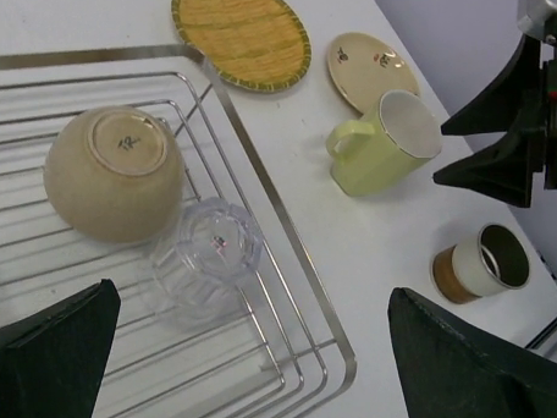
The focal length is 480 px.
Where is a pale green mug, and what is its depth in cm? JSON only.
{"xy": [376, 149], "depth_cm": 48.4}
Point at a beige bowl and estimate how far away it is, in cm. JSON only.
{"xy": [114, 168], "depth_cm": 35.4}
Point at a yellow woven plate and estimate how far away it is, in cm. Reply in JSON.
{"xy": [227, 15], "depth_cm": 58.4}
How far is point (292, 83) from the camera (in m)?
0.572
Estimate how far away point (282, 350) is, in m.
0.453
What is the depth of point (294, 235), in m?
0.374
